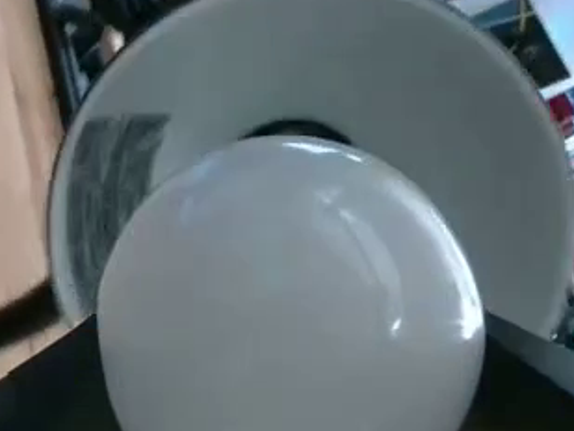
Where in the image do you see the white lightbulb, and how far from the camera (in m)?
(288, 329), 0.075 m

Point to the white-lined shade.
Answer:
(500, 127)

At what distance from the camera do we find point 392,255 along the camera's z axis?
78 millimetres

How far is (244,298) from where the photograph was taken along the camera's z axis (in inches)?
2.95

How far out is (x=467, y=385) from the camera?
83 millimetres

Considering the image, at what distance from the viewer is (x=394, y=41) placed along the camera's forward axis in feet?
0.517

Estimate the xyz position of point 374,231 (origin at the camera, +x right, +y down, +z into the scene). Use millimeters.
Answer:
(11, 2, 78)

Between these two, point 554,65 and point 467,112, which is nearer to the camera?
point 467,112

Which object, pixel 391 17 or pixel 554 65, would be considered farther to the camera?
pixel 554 65

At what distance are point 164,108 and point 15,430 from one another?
10.9 centimetres

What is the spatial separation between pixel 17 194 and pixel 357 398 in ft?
1.635

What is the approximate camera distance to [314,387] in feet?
0.247

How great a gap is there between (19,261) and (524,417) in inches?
18.62

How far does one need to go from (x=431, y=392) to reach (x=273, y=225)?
0.097 feet

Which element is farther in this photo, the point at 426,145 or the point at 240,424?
the point at 426,145

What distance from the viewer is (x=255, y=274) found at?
7.5cm

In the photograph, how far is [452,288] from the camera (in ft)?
0.269

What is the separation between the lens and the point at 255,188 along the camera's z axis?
7.8cm

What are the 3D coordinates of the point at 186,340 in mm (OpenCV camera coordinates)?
(-13, 16, 75)
